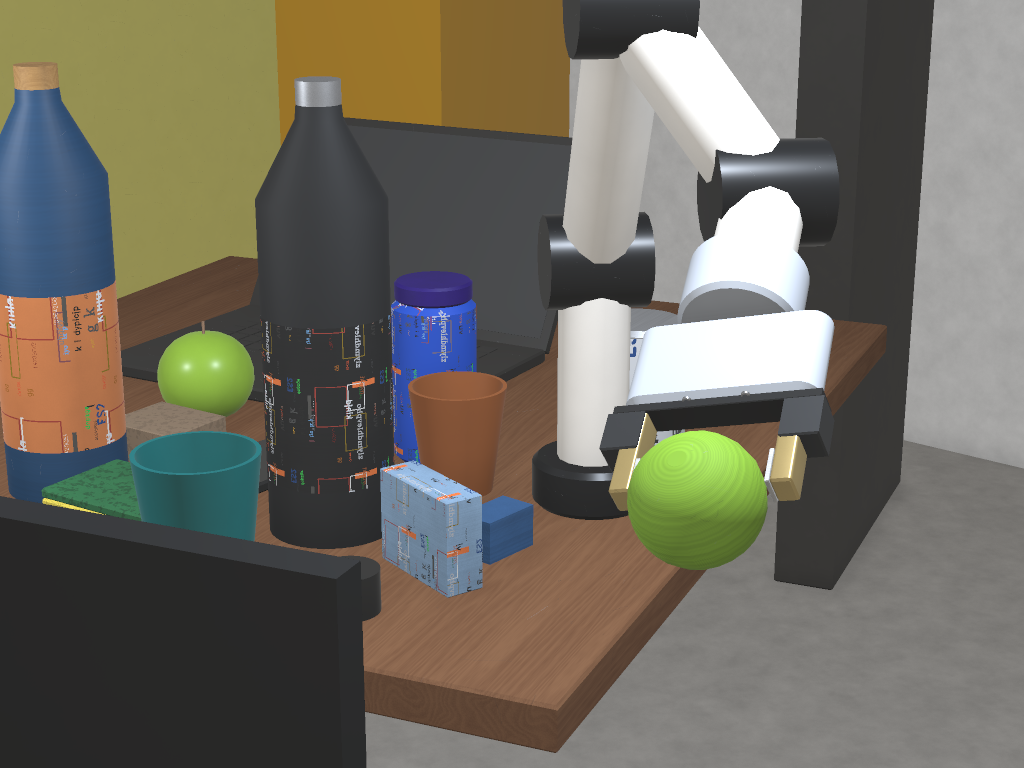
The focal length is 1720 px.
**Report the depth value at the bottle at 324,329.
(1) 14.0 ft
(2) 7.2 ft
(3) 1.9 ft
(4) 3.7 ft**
4

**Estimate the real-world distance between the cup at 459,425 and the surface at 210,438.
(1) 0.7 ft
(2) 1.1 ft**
1

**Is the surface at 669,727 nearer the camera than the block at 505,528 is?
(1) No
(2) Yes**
1

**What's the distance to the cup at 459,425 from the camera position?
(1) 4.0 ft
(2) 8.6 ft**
1

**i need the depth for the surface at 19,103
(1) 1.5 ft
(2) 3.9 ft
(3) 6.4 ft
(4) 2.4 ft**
2

